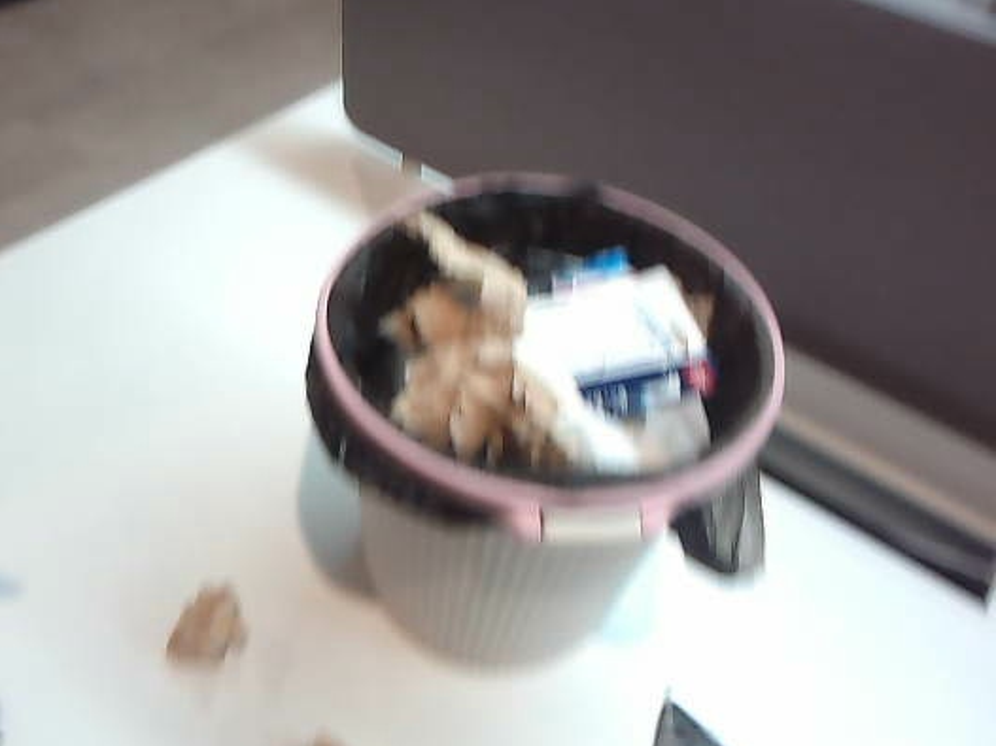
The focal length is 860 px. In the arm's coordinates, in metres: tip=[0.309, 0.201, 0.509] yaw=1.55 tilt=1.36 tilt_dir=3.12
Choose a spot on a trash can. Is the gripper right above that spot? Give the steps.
Trash can: at (498, 563)
Where the gripper would land: below the picture
Offset right in the picture ≈ 0.059 m
Offset up in the picture ≈ 0.218 m
Picture right, in the arm's axes = (cos(yaw), sin(yaw)) = (cos(1.55), sin(1.55)) = (0.021, 1.000)
Picture up, in the arm's axes = (-sin(yaw), cos(yaw)) = (-1.000, 0.021)
Move = offset right · picture right + offset up · picture up = 0.059 · (0.021, 1.000) + 0.218 · (-1.000, 0.021) = (-0.217, 0.064) m
Goal = tip + move = (0.309, 0.201) + (-0.217, 0.064) = (0.092, 0.265) m
Distance to move = √((-0.217)² + 0.064²) = 0.226 m
Lined up (within 0.02 m)? 0.226 ≥ 0.02, so no
